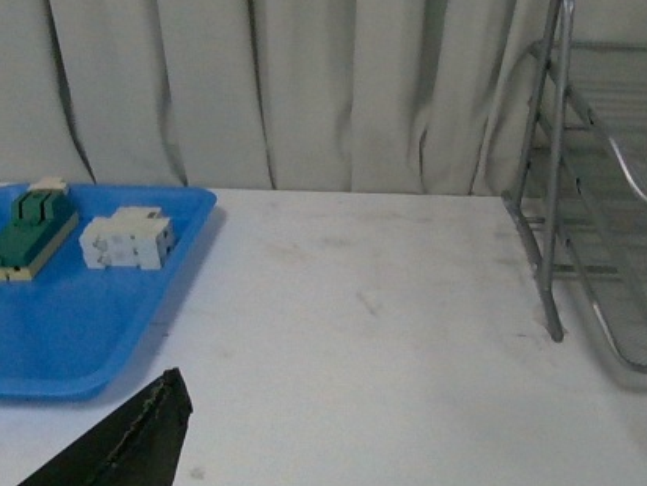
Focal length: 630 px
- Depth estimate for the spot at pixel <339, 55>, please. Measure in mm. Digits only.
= 682
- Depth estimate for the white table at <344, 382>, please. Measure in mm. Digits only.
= 487
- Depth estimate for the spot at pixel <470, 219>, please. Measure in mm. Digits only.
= 717
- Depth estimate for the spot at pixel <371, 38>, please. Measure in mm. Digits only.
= 648
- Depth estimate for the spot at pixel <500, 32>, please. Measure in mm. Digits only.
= 640
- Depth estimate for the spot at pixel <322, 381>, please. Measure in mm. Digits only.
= 489
